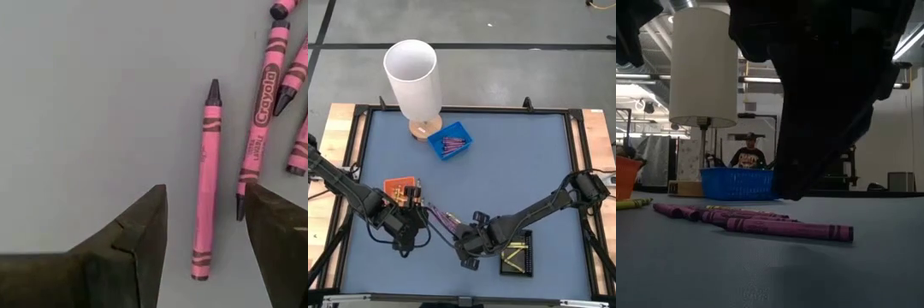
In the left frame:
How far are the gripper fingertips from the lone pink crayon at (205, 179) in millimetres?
14 mm.
